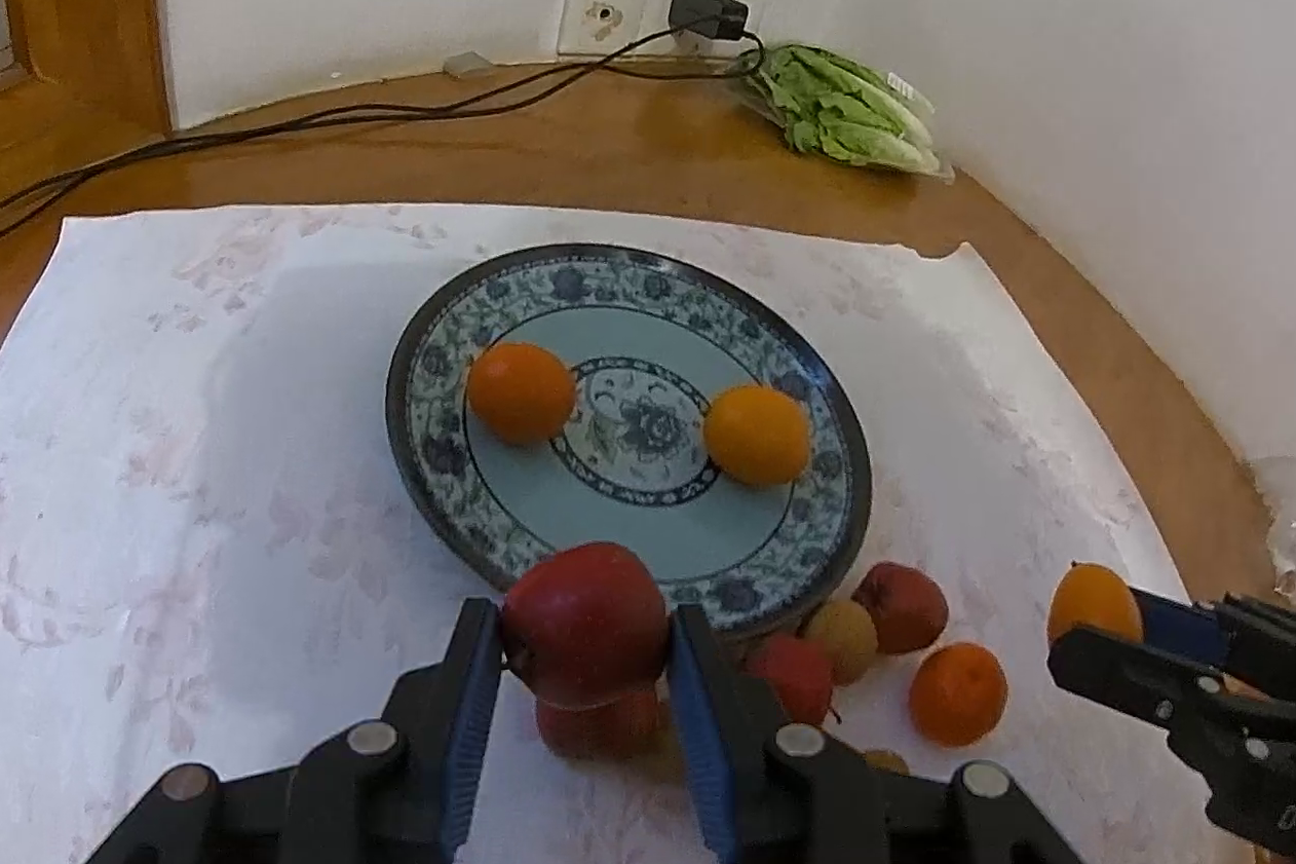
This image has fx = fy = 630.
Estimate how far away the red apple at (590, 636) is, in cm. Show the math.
Physical span ≈ 2.9 cm
Edge pixels: (560, 552), (613, 697)
Span in the image = √((613 - 560)² + (697 - 552)²) = 154 px
Depth = focal length × physical span / span in the image = 630 × 2.9 / 154 = 11.9 cm
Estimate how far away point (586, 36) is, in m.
0.479
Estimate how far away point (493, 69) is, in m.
0.442
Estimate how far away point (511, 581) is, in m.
0.170
